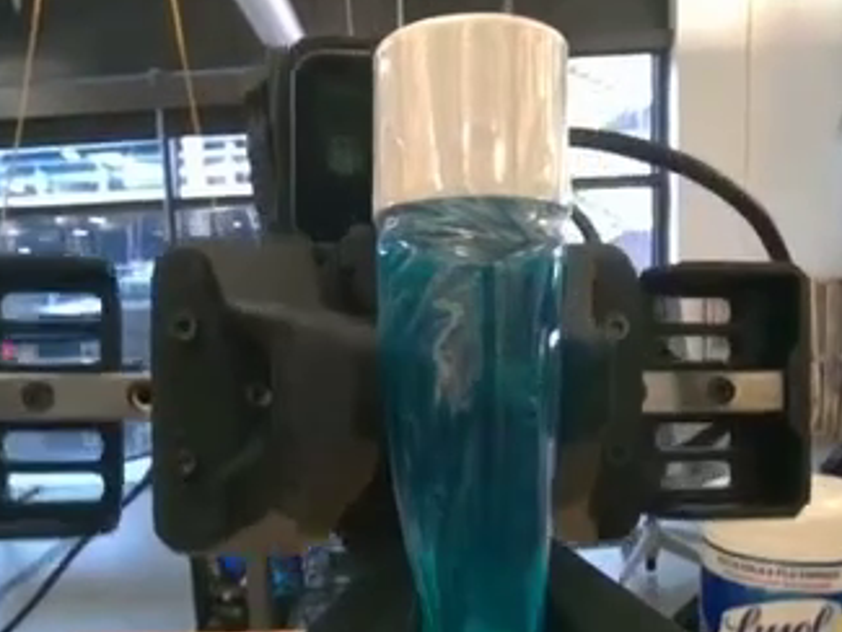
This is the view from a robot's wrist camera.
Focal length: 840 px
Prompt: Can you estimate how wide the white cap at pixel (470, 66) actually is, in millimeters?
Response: 21 mm

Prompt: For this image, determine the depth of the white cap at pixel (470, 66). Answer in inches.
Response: 3.6 in, roughly.

